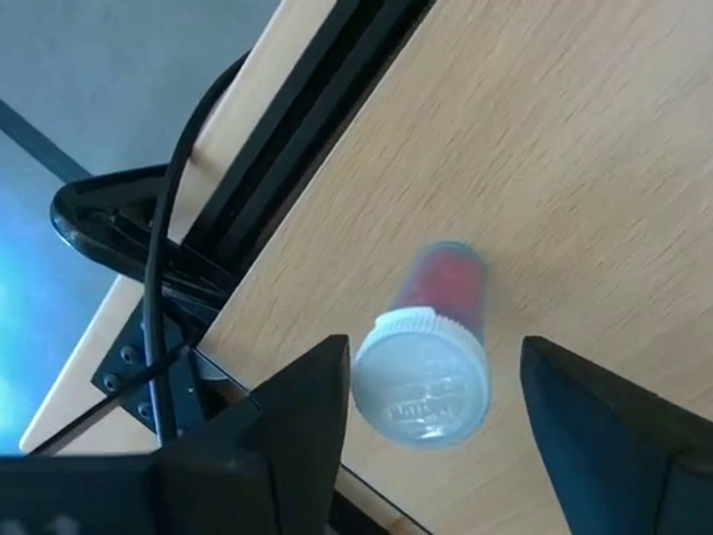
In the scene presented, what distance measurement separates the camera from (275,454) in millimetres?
61

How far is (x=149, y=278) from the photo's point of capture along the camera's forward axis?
0.185 meters

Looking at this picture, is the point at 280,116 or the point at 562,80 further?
the point at 280,116

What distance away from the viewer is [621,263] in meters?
0.132

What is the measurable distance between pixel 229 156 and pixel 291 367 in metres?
0.135

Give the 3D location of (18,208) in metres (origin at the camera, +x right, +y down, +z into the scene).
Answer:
(-0.847, -0.147, 1.271)

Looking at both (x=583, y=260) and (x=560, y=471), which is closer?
(x=560, y=471)

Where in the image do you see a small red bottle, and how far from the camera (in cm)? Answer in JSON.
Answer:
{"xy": [425, 357], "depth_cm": 8.7}

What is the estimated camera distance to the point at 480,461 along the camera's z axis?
0.167 m

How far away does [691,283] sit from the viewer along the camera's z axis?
0.128 meters

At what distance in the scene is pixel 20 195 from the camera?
4.121 feet

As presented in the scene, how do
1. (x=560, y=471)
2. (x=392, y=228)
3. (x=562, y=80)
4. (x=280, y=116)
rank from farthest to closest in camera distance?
1. (x=280, y=116)
2. (x=392, y=228)
3. (x=562, y=80)
4. (x=560, y=471)

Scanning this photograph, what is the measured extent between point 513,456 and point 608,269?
0.074 meters

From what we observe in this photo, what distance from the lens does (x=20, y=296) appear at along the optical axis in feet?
4.469

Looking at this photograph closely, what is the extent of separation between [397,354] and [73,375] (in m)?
0.260

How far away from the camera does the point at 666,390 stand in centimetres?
14.0

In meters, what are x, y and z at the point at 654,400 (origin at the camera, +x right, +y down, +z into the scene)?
(0.046, 0.020, 0.070)

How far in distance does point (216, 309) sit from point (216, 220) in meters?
0.036
